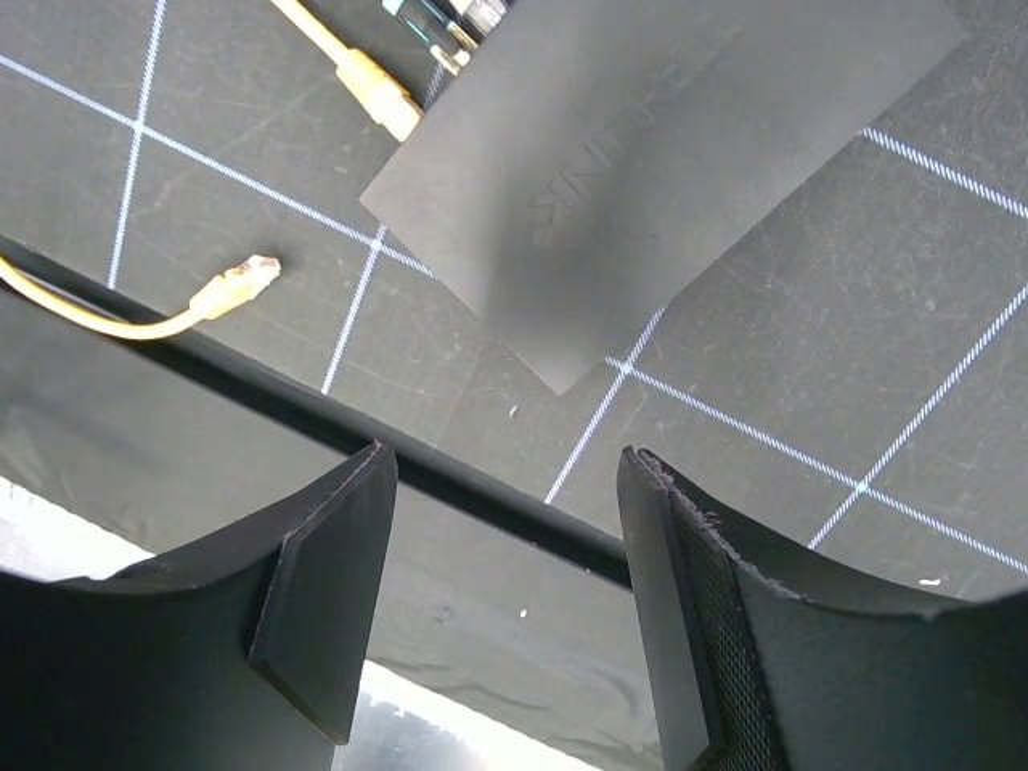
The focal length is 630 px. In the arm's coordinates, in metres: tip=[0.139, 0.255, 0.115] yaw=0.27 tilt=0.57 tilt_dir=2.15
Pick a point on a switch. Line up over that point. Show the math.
Switch: pixel (643, 145)
Spot straight below the gripper: (551, 363)
Error right in the image ~ 0.026 m
Error up in the image ~ 0.073 m
Image right, in the arm's axes = (cos(yaw), sin(yaw)) = (cos(0.27), sin(0.27)) = (0.964, 0.267)
Image up, in the arm's axes = (-sin(yaw), cos(yaw)) = (-0.267, 0.964)
Move = error right * image right + error up * image up = 0.026 * (0.964, 0.267) + 0.073 * (-0.267, 0.964) = (0.006, 0.077) m
Goal = tip + move = (0.139, 0.255) + (0.006, 0.077) = (0.145, 0.332) m
Length of the move = sqrt(0.006**2 + 0.077**2) = 0.077 m
Lined up before the move (within 0.02 m)? 0.077 >= 0.02, so no
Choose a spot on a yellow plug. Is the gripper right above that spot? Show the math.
Yellow plug: pixel (375, 84)
Spot straight below the gripper: (551, 363)
Error right in the image ~ -0.063 m
Error up in the image ~ 0.092 m
Image right, in the arm's axes = (cos(yaw), sin(yaw)) = (cos(0.27), sin(0.27)) = (0.964, 0.267)
Image up, in the arm's axes = (-sin(yaw), cos(yaw)) = (-0.267, 0.964)
Move = error right * image right + error up * image up = -0.063 * (0.964, 0.267) + 0.092 * (-0.267, 0.964) = (-0.085, 0.072) m
Goal = tip + move = (0.139, 0.255) + (-0.085, 0.072) = (0.054, 0.327) m
Length of the move = sqrt((-0.085)**2 + 0.072**2) = 0.111 m
Lined up (within 0.02 m)? 0.111 >= 0.02, so no
